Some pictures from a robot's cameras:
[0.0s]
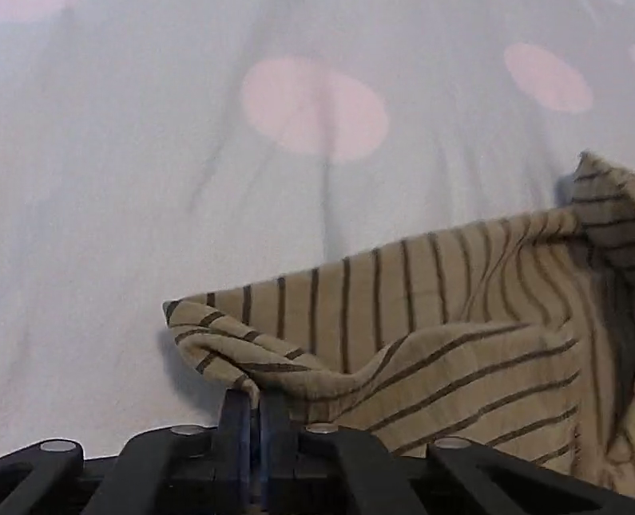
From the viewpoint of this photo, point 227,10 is 12 in away.
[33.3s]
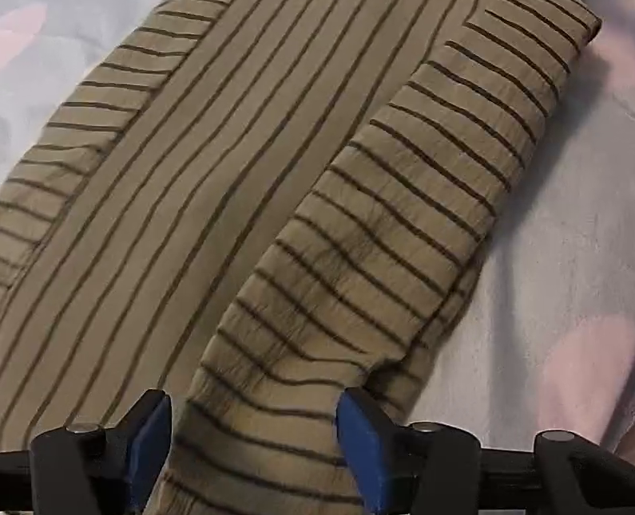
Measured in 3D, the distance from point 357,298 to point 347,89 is 3 in.
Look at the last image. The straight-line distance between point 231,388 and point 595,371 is 5 in.
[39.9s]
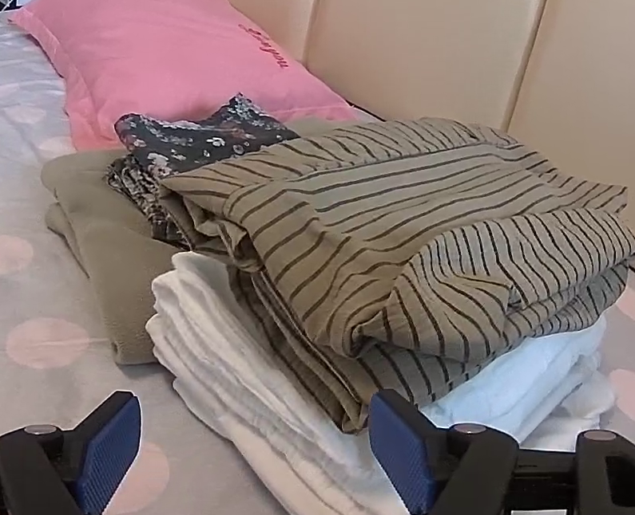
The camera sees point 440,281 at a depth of 11 in.
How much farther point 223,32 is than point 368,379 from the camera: 26 in.
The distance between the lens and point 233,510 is 14 in.
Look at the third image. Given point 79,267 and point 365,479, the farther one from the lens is point 79,267.
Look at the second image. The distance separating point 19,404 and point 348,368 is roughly 5 in.
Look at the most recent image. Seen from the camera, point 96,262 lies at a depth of 19 in.
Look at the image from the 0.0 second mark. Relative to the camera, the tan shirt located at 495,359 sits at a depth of 7 in.
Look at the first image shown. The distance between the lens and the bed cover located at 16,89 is 9 in.
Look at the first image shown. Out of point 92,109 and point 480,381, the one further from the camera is point 92,109.
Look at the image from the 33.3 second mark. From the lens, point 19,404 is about 8 in away.
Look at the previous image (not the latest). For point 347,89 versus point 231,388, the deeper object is point 347,89.
